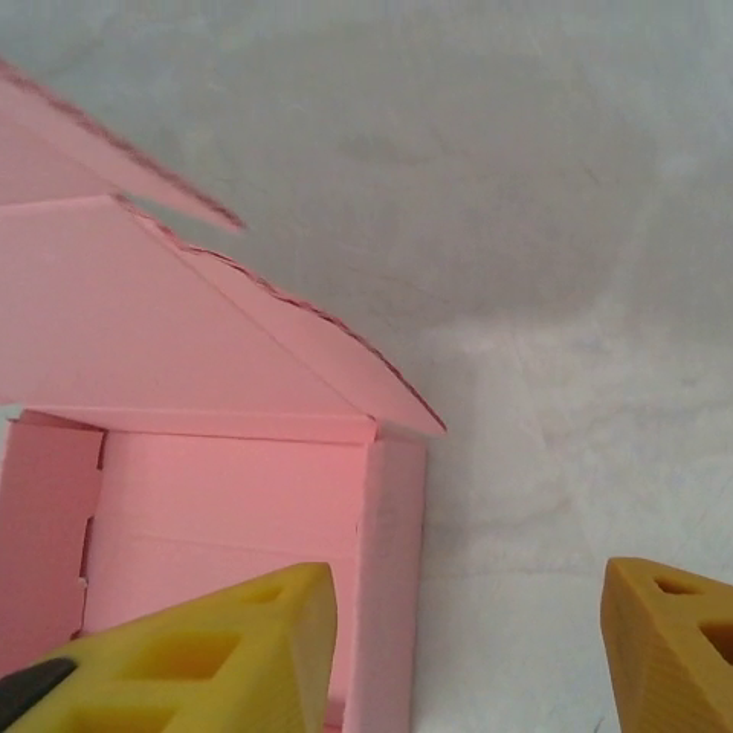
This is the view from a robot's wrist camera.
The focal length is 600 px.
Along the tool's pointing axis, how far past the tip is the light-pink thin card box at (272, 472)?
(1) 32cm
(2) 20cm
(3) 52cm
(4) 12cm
(4)

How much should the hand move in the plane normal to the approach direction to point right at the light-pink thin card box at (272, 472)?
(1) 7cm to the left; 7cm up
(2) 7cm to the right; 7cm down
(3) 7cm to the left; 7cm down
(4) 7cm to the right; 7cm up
(3)

